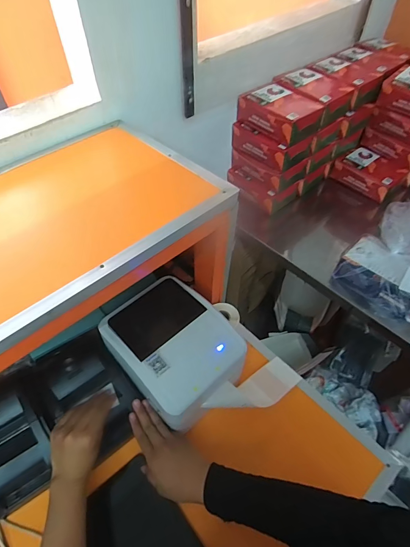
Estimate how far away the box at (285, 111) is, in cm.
79.7
